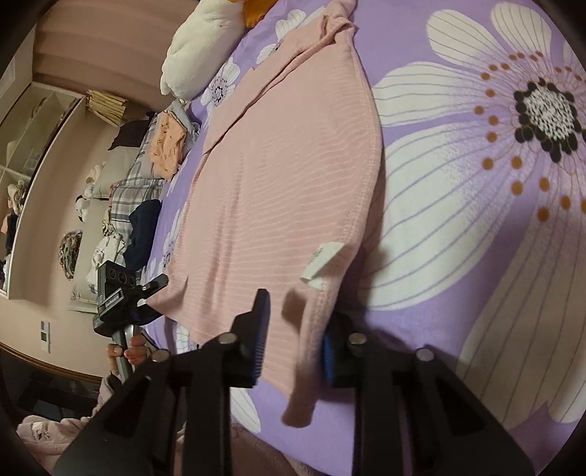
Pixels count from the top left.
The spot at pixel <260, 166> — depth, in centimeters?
~21.0 centimeters

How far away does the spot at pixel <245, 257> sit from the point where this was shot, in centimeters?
~18.5 centimeters

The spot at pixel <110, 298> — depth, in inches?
~9.1 inches

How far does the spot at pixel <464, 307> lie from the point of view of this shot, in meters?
~0.064 meters

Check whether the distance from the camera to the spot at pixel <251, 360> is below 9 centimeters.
yes

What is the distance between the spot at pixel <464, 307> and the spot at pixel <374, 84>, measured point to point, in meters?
~0.152 meters

